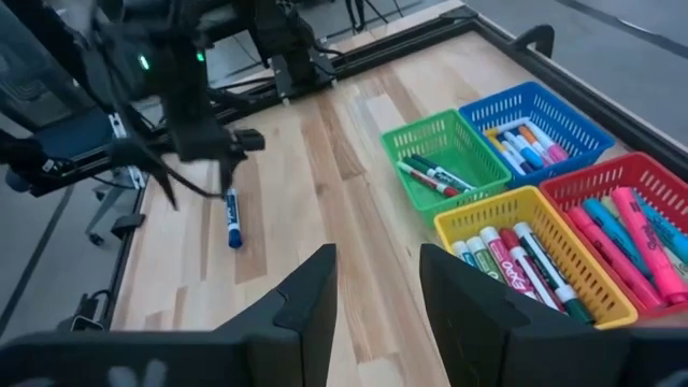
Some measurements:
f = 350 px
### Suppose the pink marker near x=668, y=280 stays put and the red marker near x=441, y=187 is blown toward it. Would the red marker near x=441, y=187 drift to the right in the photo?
yes

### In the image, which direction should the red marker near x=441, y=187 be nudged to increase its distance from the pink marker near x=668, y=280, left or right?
left

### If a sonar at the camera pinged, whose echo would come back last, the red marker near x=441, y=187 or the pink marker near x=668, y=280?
the red marker

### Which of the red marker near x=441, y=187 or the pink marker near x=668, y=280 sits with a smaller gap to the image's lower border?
the pink marker

